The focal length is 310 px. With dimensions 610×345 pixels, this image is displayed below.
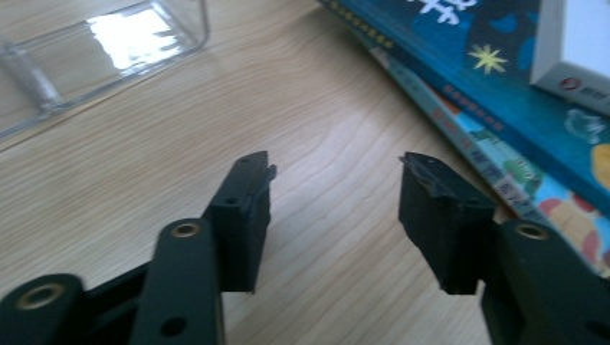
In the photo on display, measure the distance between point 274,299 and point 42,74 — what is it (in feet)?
0.484

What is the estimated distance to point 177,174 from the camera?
13.1cm

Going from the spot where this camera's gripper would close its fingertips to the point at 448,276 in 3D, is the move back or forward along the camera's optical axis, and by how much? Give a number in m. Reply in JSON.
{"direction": "back", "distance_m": 0.037}

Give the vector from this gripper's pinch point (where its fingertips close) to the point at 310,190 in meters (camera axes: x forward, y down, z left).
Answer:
(0.023, 0.006, 0.008)

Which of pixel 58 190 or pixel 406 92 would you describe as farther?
pixel 406 92

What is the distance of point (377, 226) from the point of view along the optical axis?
0.428ft

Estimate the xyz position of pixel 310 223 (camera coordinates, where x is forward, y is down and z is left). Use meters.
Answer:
(0.128, 0.021, -0.002)

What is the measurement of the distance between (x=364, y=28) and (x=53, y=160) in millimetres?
147

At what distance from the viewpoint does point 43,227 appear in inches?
4.55

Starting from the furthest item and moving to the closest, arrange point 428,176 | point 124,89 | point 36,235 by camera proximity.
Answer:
point 124,89 > point 36,235 > point 428,176

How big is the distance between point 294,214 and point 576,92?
128 millimetres

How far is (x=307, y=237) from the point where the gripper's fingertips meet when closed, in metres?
0.029

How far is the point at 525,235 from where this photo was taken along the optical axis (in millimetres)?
66

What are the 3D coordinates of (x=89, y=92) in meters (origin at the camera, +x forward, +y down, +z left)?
(0.143, -0.037, 0.099)

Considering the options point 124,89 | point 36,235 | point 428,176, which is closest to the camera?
point 428,176

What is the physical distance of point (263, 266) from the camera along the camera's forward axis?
0.388ft

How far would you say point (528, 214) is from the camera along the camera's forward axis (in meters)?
0.122

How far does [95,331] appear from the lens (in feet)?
0.191

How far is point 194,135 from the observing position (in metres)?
0.140

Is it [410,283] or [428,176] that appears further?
[410,283]

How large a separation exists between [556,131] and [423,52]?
0.206ft

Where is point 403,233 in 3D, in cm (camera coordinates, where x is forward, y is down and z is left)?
(13.0, 2.6, -4.1)

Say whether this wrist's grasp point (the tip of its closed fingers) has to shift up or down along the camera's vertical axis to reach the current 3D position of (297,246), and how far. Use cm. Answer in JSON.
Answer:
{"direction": "down", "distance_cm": 2.7}

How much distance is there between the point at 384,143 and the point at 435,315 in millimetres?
76

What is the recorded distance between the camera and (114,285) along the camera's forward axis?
0.065 m

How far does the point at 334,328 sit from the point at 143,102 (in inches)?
5.02

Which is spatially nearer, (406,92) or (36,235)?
(36,235)
